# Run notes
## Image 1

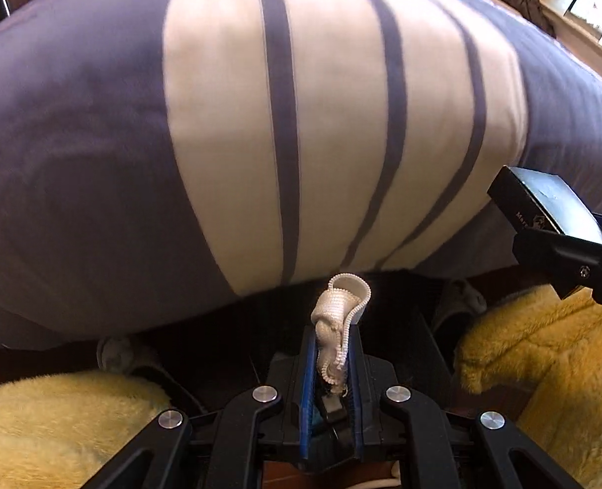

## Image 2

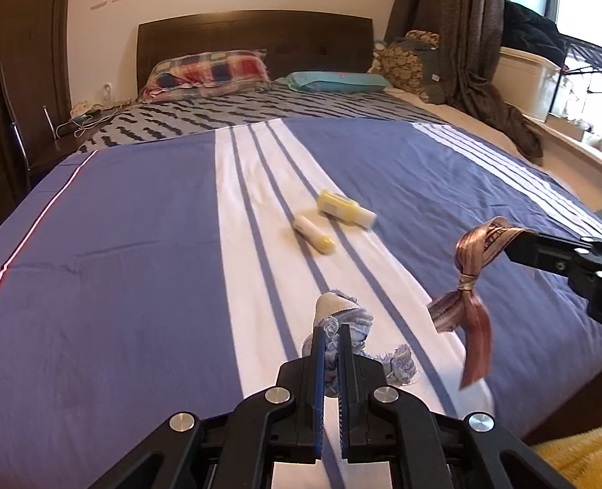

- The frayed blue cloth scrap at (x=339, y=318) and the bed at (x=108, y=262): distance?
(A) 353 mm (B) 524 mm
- (A)
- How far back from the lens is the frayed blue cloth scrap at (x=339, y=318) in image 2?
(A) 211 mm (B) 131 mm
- (B)
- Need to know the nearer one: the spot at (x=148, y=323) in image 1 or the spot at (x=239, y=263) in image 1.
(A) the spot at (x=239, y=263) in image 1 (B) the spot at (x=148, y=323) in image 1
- (A)
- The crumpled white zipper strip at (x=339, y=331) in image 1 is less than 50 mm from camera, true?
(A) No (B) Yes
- (A)
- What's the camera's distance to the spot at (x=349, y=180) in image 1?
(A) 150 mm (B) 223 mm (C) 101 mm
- (A)
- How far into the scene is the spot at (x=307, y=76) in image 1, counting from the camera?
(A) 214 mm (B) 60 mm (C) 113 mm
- (C)
